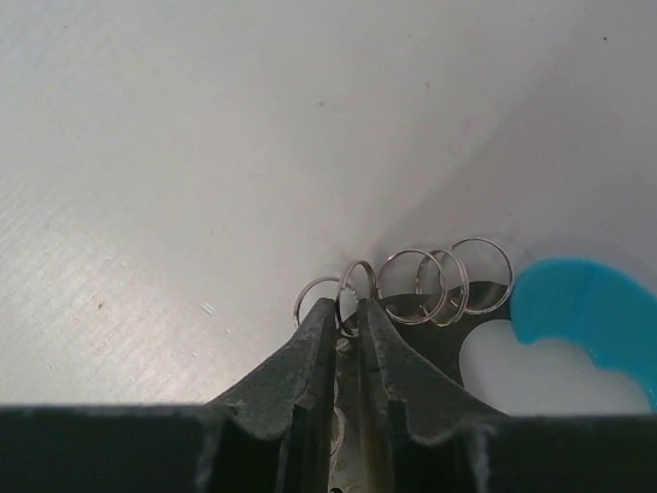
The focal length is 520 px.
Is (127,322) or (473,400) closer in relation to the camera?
(473,400)

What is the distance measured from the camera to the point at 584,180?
0.510ft

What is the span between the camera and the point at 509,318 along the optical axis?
0.160 metres

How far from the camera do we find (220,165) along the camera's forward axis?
0.165m

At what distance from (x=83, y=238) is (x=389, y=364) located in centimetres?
11.9

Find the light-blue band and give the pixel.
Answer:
(656, 347)

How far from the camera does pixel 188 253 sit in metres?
0.167

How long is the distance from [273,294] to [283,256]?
0.013 meters

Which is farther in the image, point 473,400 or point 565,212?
point 565,212

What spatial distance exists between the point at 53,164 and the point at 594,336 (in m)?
0.180

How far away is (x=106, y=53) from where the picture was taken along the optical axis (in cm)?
16.7

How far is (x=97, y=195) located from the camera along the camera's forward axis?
169mm

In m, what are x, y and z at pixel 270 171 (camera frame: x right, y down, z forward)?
(-0.018, -0.023, 0.164)

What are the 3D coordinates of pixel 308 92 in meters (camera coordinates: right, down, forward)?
(-0.006, -0.048, 0.162)

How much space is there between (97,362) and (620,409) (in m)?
0.168

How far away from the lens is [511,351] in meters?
0.160

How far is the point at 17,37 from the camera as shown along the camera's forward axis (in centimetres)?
16.9
